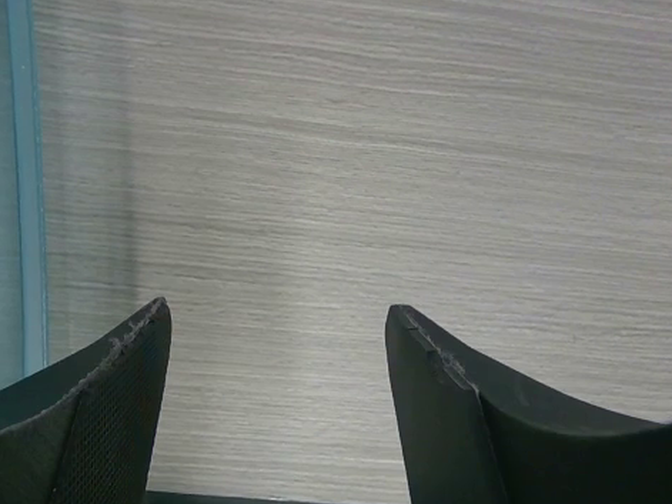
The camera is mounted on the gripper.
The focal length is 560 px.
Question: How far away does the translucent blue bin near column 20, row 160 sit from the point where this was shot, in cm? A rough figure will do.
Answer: 31 cm

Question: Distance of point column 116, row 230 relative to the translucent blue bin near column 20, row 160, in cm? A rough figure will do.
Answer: 7 cm

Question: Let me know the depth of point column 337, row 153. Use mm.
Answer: 345 mm

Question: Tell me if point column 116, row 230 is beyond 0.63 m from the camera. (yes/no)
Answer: no

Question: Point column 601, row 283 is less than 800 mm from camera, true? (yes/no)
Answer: yes

